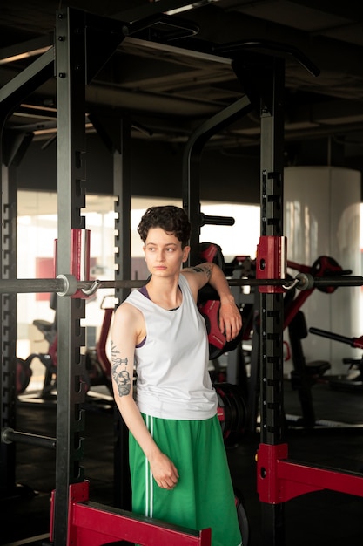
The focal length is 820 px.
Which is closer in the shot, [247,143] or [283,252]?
[283,252]

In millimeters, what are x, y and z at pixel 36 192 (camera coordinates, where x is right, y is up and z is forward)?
(-1402, 781, 7945)

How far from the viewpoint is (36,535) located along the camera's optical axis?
11.8 feet

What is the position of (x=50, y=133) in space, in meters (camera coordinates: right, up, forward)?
(-1.19, 1.25, 7.39)

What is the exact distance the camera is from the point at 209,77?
19.2 ft

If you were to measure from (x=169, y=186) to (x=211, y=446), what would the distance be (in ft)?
21.8

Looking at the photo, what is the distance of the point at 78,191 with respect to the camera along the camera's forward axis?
2.47 metres

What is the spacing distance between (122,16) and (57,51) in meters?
0.42

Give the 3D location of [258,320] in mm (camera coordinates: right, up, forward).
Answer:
(524, -324, 5598)

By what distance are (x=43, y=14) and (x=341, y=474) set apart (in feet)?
8.59

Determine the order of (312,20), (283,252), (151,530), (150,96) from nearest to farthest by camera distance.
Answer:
(151,530) < (283,252) < (312,20) < (150,96)

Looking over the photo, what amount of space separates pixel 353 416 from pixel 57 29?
4.97m

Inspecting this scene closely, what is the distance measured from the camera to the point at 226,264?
3914 mm

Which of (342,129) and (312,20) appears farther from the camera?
(342,129)

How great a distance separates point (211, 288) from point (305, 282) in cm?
47

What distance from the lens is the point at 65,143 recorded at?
2459mm

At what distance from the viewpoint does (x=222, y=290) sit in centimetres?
268

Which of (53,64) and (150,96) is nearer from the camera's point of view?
(53,64)

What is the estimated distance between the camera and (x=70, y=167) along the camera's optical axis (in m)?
2.44

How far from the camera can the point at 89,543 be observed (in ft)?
8.20

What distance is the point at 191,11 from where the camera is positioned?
14.1 ft

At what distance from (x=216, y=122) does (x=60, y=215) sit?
1039 millimetres

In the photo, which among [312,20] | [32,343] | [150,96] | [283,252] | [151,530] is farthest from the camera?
[32,343]
